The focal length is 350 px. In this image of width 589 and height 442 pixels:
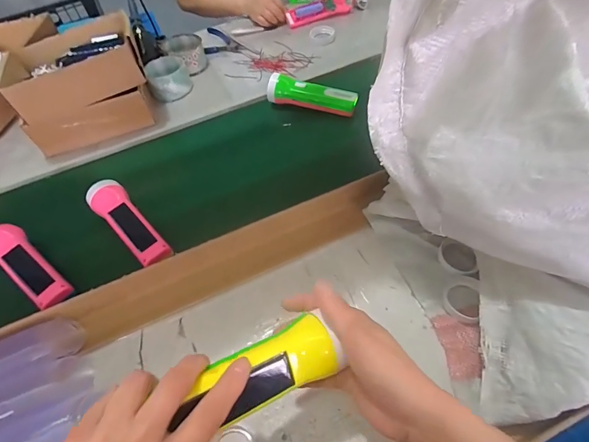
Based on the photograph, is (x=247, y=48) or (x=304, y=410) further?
(x=247, y=48)

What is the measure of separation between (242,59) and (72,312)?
0.59 meters

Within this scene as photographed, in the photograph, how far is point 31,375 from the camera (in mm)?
388

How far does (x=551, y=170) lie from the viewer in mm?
247

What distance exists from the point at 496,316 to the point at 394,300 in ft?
0.38

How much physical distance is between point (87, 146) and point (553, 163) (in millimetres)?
693

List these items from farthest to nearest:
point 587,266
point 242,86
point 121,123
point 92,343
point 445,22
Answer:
point 242,86 > point 121,123 > point 92,343 > point 587,266 > point 445,22

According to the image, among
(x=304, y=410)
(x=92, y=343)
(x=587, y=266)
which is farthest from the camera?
(x=92, y=343)

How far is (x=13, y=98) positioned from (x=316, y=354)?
0.59m

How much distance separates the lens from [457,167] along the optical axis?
0.29m

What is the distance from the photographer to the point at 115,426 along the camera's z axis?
212 mm

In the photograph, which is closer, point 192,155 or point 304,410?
point 304,410

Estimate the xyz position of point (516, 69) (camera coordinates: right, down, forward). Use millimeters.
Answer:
(158, -108, 251)

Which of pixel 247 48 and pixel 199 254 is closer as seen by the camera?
pixel 199 254

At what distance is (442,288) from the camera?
0.43 m

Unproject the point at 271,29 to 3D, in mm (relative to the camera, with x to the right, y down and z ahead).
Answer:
(-52, -441, 814)

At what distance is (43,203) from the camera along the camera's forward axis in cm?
53.6

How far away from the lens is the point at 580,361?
0.983 feet

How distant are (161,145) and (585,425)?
0.99 metres

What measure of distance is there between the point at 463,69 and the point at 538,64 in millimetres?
50

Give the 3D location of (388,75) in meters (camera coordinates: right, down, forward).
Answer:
(0.075, -0.116, 0.284)

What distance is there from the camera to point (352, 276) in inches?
18.07

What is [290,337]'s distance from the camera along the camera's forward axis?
0.943ft
